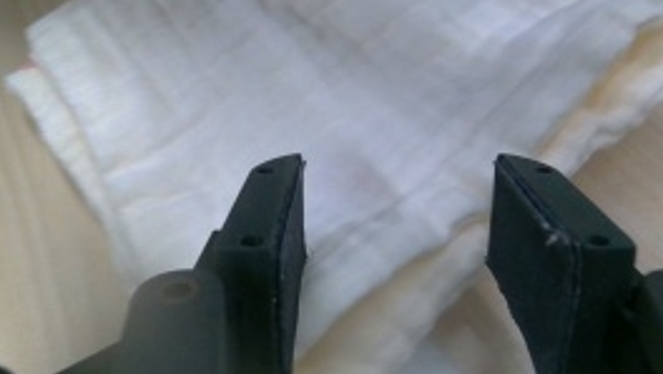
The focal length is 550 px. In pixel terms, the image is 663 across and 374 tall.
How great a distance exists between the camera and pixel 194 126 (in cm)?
14.2

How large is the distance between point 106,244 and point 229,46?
2.58 inches

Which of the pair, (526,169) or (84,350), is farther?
(84,350)

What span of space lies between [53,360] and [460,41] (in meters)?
0.129

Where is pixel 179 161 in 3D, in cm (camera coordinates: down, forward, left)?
(-0.6, 13.5, 3.7)

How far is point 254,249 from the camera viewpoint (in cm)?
7.2

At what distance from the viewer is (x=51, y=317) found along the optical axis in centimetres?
14.3

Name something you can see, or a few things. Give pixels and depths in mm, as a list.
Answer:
- cloth (372,79): 138 mm

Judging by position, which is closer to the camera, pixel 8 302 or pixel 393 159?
pixel 393 159

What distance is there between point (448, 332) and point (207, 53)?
10.2cm

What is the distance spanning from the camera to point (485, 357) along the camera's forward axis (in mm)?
120

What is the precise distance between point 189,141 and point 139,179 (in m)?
0.015

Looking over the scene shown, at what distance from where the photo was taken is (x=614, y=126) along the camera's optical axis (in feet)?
0.346

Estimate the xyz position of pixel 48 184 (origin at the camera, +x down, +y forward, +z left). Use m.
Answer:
(-0.001, 0.163, 0.083)

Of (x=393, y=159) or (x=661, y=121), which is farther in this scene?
(x=661, y=121)

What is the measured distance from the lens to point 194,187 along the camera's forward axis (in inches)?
5.10

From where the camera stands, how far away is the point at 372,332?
0.093 meters

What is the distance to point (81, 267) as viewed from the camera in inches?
5.83
